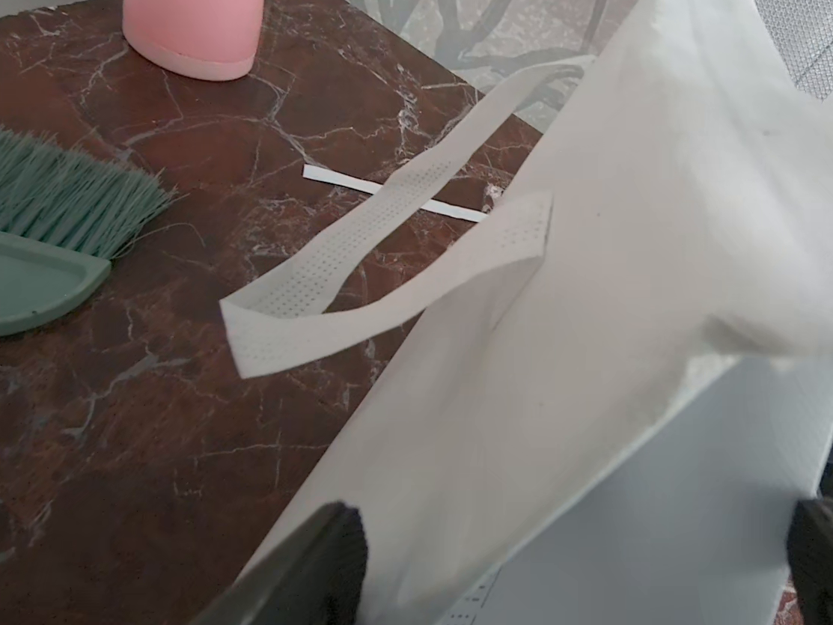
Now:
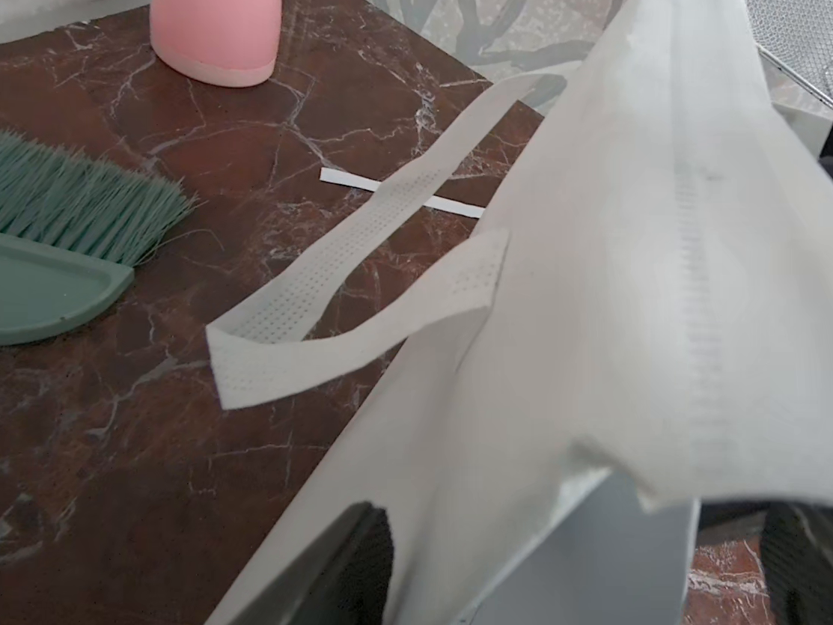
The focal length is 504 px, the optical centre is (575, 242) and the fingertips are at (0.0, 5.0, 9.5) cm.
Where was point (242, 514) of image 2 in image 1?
[232, 515]
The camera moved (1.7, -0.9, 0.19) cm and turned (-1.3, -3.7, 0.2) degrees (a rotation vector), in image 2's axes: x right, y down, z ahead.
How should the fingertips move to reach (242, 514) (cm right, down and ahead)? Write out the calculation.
Same point in image 1: (232, 515)
Lens distortion: small
Without the rotation = (232, 515) rotated by (1.3, 3.7, -0.2) degrees = (282, 491)
Disparity in x = 282 − 242 = 40 px
Pixels from centre = 282 − 575 = -293 px
Depth = (focal length × move right − pixels from centre × move ahead) / disparity = (504 × 1.7 − (-293) × 0.19) / 40 = (856.8 − (-55.67)) / 40 = 912.47 / 40 = 22.8 cm
Right of the camera ≈ -15.1 cm
Down from the camera ≈ 11.6 cm
From the fingertips = (right, down, depth) − fingertips = (-15.1, 11.6, 22.8) − (0.0, 5.0, 9.5) = (-15.1, 6.6, 13.3) cm
Is that point where the fingertips would close? no
